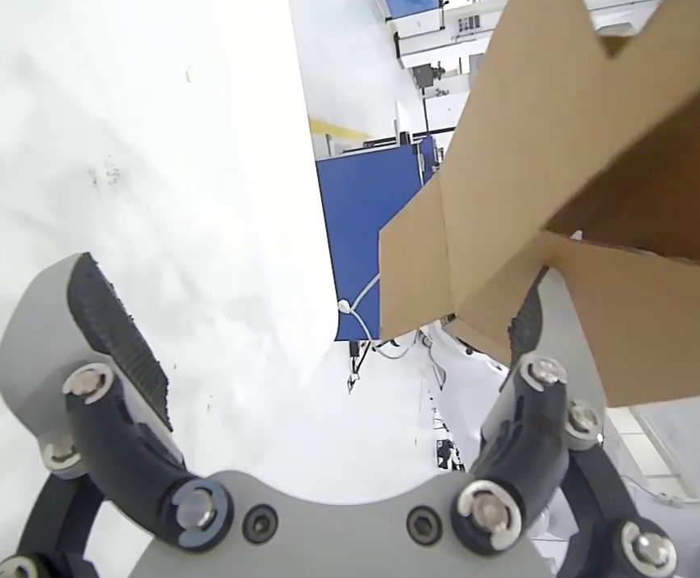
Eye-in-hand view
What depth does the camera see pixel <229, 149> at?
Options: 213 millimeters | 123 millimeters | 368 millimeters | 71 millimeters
368 millimeters
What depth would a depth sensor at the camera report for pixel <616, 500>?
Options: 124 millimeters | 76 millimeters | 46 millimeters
76 millimeters
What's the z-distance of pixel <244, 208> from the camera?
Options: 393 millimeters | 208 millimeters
393 millimeters
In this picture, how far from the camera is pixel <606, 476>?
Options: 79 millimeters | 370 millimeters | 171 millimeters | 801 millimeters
79 millimeters
